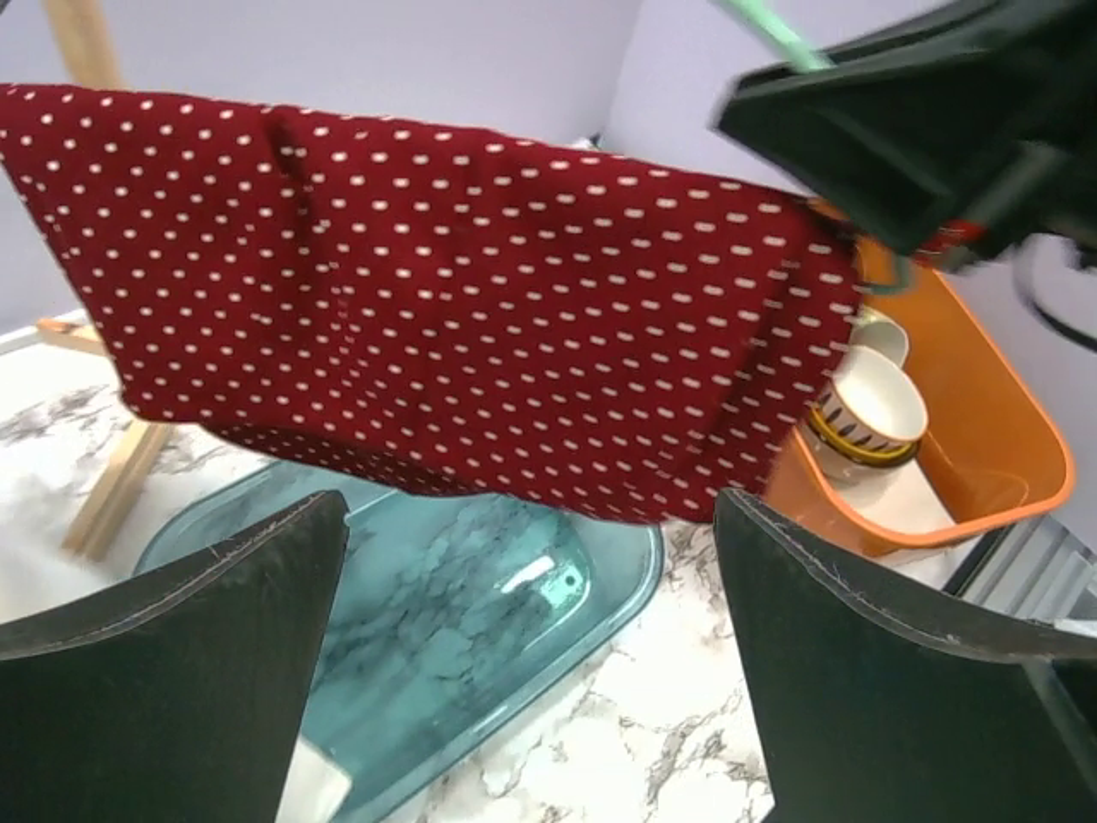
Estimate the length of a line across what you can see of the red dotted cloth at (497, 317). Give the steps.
True size ≈ 31.9 cm
Opposite edges: (59, 259), (835, 362)
Apparent size = sqrt((835 - 59)^2 + (362 - 259)^2) = 783 px
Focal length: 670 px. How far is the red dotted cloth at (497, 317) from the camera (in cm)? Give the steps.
Distance = focal length * true size / apparent size = 670 * 31.9 / 783 = 27.3 cm
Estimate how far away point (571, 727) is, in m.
0.533
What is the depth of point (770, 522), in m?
0.117
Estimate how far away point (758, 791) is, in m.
0.539
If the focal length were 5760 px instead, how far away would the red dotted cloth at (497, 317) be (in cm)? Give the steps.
Distance = focal length * true size / apparent size = 5760 * 31.9 / 783 = 234.7 cm
